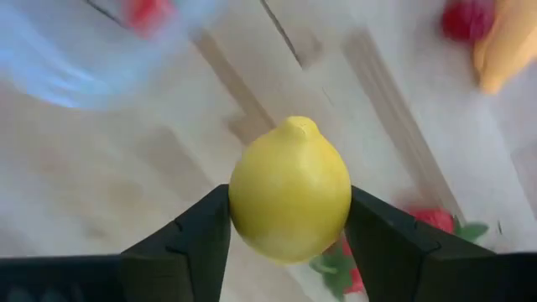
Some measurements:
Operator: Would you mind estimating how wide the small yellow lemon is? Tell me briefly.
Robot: 4.5 cm wide.
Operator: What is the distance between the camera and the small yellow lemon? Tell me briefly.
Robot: 8.6 cm.
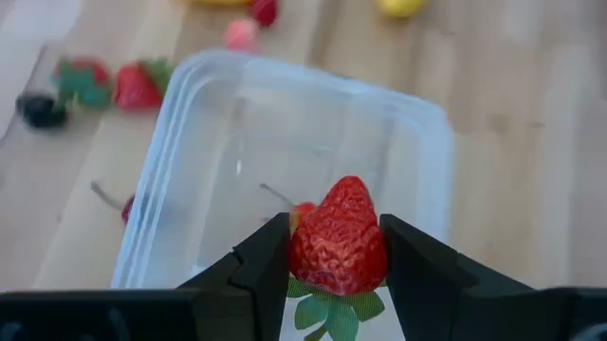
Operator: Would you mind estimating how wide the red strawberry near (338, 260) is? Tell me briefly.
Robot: 2.7 cm wide.
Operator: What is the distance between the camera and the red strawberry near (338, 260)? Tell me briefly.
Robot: 8.4 cm.
